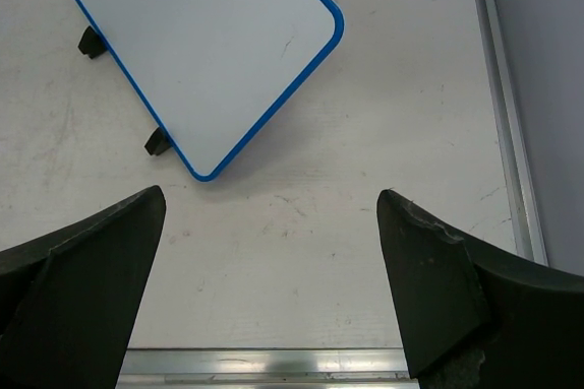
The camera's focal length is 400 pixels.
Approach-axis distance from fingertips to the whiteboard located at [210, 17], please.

238 millimeters

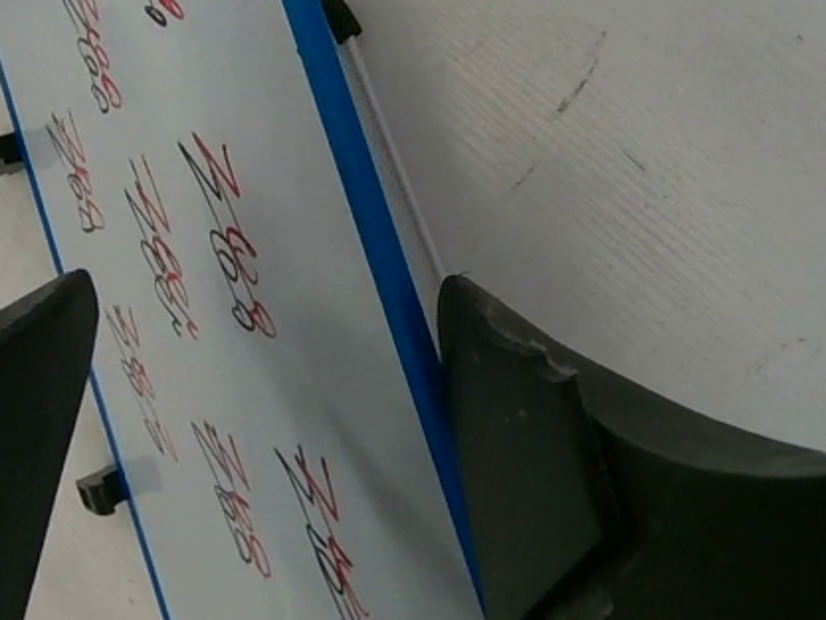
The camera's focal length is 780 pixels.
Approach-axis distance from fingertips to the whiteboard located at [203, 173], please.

49 millimeters

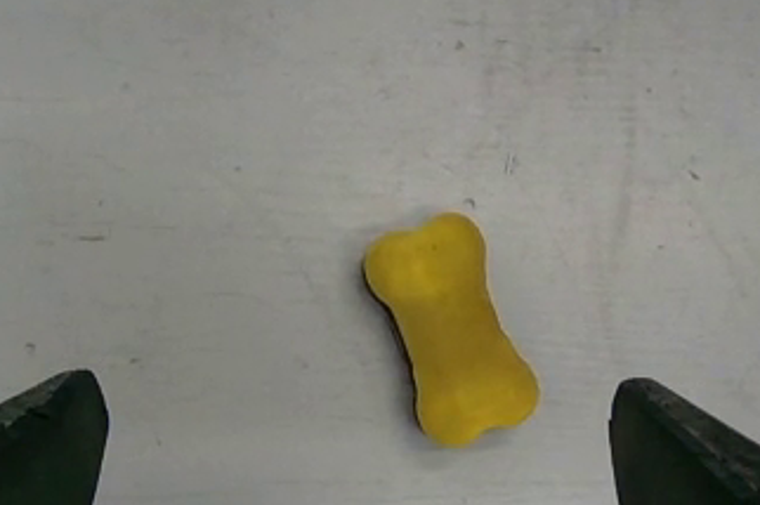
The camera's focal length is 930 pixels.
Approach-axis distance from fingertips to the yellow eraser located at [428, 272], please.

112 millimeters

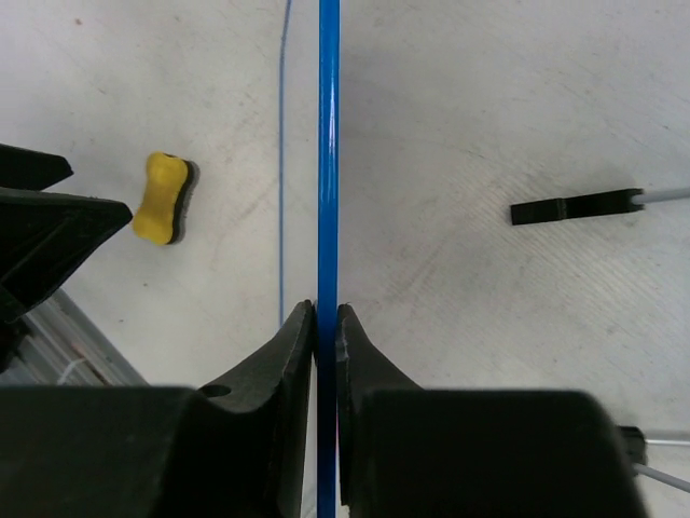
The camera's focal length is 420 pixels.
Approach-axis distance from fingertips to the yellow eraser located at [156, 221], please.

158 millimeters

